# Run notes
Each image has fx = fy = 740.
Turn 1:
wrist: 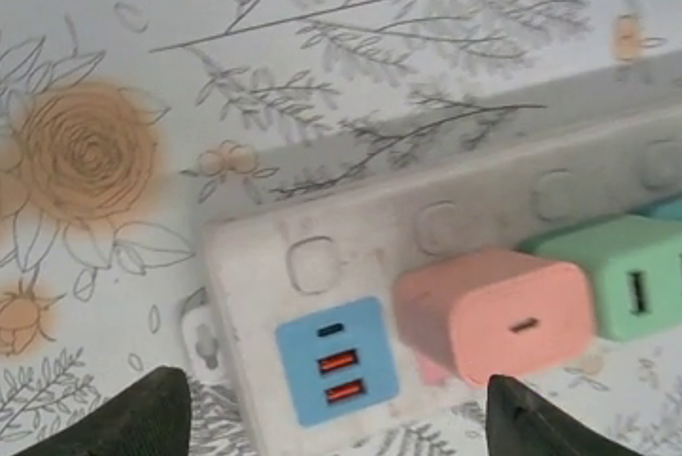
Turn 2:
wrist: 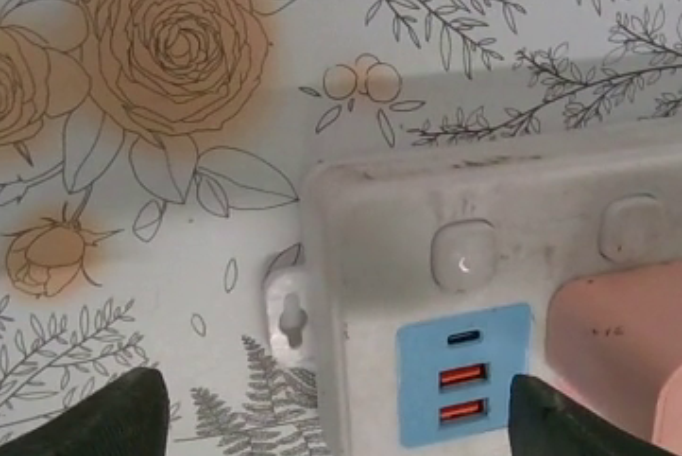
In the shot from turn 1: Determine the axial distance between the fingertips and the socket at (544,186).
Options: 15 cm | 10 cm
10 cm
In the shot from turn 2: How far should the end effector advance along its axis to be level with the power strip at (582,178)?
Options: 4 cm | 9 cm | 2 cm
4 cm
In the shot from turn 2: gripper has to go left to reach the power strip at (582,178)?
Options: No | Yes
No
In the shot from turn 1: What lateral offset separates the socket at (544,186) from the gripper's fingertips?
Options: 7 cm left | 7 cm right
7 cm right
